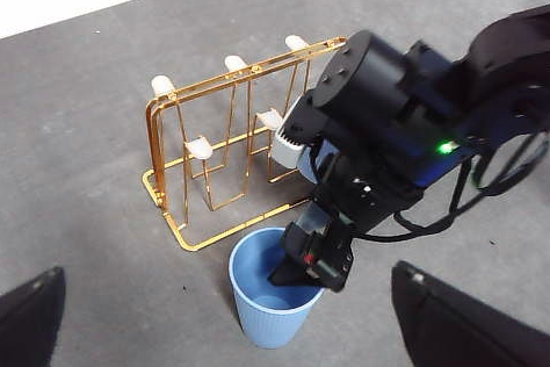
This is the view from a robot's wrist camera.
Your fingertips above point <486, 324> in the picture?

yes

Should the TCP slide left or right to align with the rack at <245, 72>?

right

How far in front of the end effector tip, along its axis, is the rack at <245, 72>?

about 16in

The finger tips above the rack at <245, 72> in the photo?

no

